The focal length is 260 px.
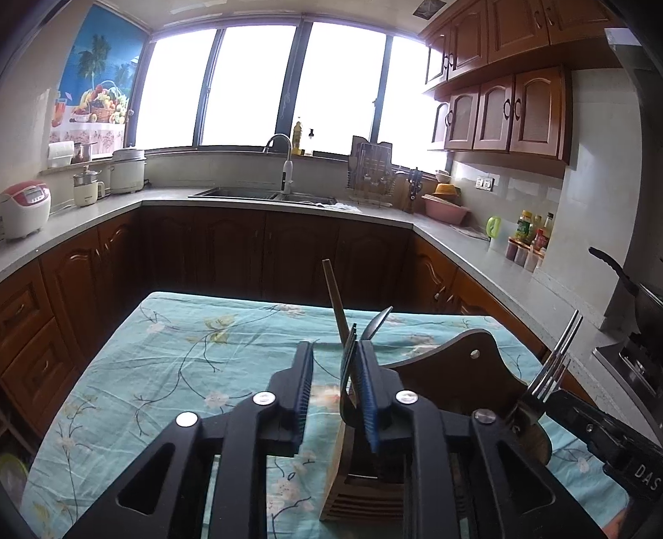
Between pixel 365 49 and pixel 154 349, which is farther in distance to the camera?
pixel 365 49

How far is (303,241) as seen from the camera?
1.218 m

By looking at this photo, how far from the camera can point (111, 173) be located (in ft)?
3.817

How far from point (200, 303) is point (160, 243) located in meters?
1.015

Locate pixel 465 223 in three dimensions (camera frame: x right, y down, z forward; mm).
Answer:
(919, -317, 1644)

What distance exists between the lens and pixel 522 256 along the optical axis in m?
0.958

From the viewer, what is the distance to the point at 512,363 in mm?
361

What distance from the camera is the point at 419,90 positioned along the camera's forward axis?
62.50 inches

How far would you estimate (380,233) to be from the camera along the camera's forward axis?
1225 millimetres

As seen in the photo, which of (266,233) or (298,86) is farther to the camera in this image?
(298,86)

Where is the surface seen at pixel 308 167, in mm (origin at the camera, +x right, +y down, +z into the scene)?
(-151, -670, 1654)

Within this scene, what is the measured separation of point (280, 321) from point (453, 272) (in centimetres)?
79.2

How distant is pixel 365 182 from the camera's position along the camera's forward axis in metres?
1.628

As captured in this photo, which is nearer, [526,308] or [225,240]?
[526,308]

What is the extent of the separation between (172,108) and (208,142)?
46.8cm

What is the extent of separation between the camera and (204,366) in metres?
0.290

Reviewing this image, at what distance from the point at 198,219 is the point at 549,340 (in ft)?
4.587
